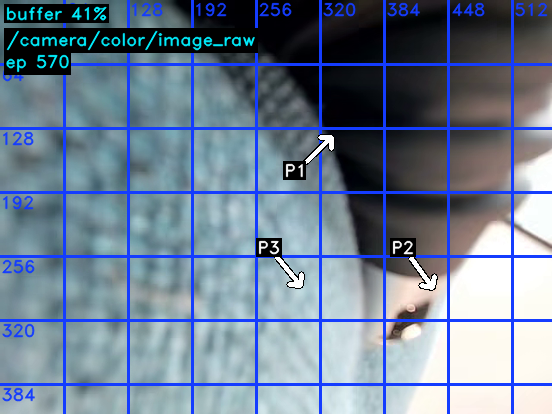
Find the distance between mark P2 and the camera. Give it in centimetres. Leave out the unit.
8.0
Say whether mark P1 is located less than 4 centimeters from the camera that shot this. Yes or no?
No.
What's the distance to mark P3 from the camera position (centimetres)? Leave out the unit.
8.5
